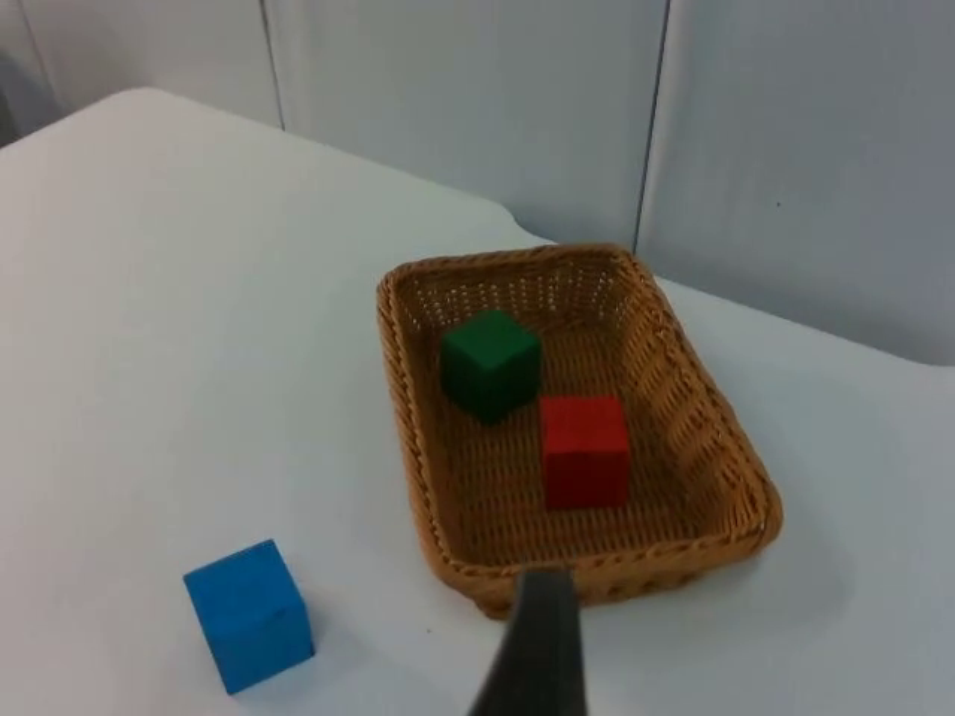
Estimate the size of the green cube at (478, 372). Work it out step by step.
Actual span ≈ 7.7 cm
Edge pixels: (445, 393), (537, 337)
Span in pixels = √((537 - 445)² + (393 - 337)²) = 108 px
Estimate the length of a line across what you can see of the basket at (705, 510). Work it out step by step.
Actual span ≈ 19.6 cm
Edge pixels: (404, 452), (719, 393)
Span in pixels = √((719 - 404)² + (452 - 393)²) = 320 px
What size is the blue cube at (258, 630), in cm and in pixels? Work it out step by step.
Actual span ≈ 6.6 cm
Edge pixels: (229, 557), (276, 673)
Span in pixels = √((276 - 229)² + (673 - 557)²) = 125 px
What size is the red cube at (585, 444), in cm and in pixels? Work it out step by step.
Actual span ≈ 6.7 cm
Edge pixels: (583, 397), (588, 507)
Span in pixels = √((588 - 583)² + (507 - 397)²) = 110 px
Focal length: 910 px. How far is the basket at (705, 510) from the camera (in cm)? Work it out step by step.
Depth = focal length × actual span / span in pixels = 910 × 19.6 / 320 = 55.7 cm
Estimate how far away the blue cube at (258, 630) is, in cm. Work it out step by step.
Depth = focal length × actual span / span in pixels = 910 × 6.6 / 125 = 48.0 cm
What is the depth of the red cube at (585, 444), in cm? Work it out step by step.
Depth = focal length × actual span / span in pixels = 910 × 6.7 / 110 = 55.4 cm
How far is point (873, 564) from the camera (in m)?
0.54
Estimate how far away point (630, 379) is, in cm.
63.7
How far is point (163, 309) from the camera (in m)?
0.72
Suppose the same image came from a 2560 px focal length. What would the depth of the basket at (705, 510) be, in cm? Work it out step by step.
Depth = focal length × actual span / span in pixels = 2560 × 19.6 / 320 = 156.8 cm
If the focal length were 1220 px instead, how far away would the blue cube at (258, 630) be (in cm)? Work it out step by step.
Depth = focal length × actual span / span in pixels = 1220 × 6.6 / 125 = 64.4 cm
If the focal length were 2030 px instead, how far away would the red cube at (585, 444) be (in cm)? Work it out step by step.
Depth = focal length × actual span / span in pixels = 2030 × 6.7 / 110 = 123.6 cm
